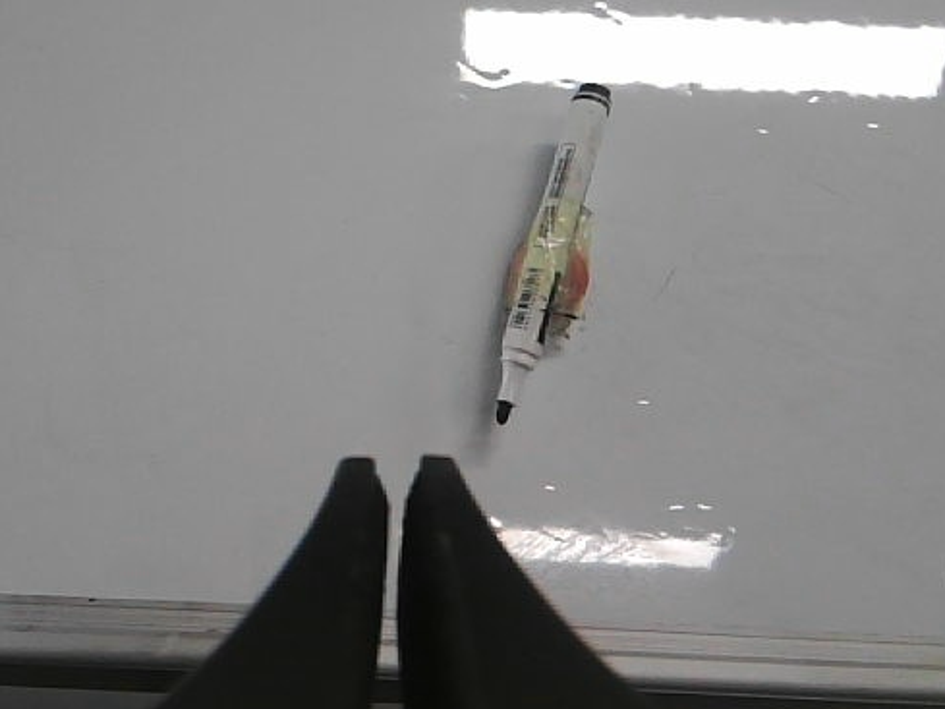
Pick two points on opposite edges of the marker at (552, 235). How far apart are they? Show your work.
True size ≈ 13.7 cm
Opposite edges: (496, 420), (599, 86)
Size in pixels = √((599 − 496)² + (420 − 86)²) = 350 px
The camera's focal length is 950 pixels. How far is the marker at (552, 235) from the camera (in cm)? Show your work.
Depth = focal length × true size / size in pixels = 950 × 13.7 / 350 = 37.2 cm
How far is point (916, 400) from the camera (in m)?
0.363
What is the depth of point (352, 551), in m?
0.089
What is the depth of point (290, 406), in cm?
34.6
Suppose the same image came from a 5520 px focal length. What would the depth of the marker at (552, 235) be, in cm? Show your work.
Depth = focal length × true size / size in pixels = 5520 × 13.7 / 350 = 216.1 cm
